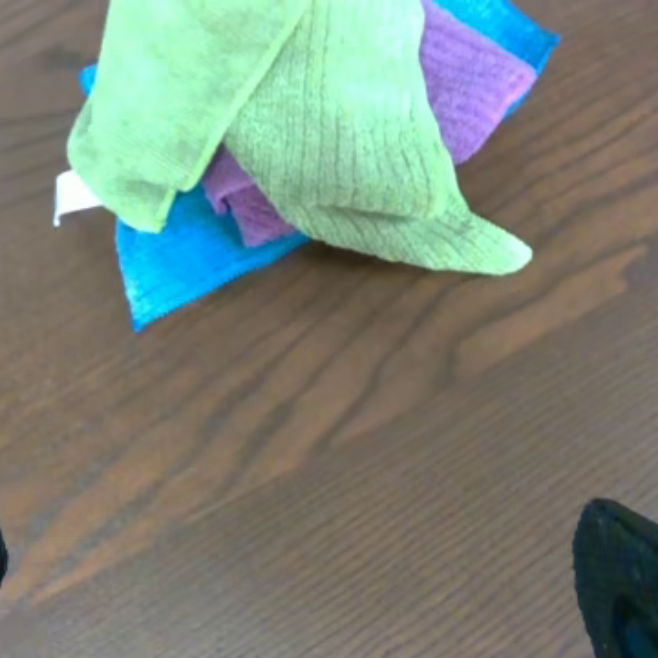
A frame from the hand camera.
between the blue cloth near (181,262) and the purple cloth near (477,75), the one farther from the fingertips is the purple cloth.
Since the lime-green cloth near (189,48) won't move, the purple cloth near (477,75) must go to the left in the image to meet it.
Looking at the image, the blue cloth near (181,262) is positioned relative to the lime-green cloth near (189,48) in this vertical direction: down.
